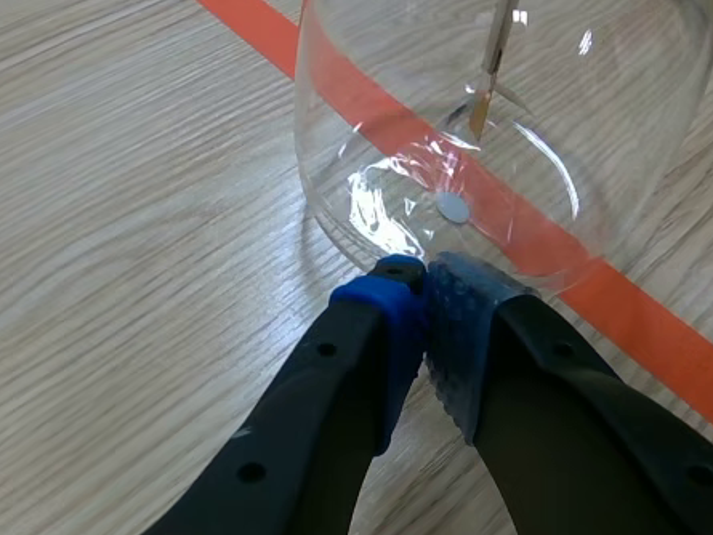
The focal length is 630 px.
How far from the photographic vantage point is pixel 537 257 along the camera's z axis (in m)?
0.163

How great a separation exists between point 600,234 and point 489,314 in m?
0.089

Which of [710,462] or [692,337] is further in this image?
[692,337]

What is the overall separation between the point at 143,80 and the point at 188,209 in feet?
0.197

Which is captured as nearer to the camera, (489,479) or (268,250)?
(489,479)

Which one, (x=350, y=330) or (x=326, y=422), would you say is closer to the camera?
(x=326, y=422)

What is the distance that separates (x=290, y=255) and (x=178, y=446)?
0.058 meters

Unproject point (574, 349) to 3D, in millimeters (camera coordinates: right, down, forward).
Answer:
(32, 12, 91)

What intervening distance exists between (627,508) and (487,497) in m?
0.075

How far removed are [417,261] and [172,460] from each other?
7.3 centimetres

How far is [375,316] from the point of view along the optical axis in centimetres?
10.3

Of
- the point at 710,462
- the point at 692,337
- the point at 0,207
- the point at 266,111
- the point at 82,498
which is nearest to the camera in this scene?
the point at 710,462

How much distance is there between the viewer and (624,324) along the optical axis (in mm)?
166

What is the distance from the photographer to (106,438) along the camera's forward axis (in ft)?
0.485

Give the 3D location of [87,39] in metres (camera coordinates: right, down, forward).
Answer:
(-0.097, -0.082, 0.227)

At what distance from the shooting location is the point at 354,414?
92mm

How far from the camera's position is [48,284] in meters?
0.170

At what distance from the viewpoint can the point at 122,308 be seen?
0.547 feet

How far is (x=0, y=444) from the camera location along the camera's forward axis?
0.482 feet

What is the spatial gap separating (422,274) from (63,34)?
0.180m

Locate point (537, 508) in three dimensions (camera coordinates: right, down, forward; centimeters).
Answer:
(2.7, 3.6, 9.3)

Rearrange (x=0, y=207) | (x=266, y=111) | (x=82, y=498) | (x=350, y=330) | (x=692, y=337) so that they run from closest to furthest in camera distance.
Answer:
(x=350, y=330) < (x=82, y=498) < (x=692, y=337) < (x=0, y=207) < (x=266, y=111)

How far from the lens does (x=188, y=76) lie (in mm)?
217
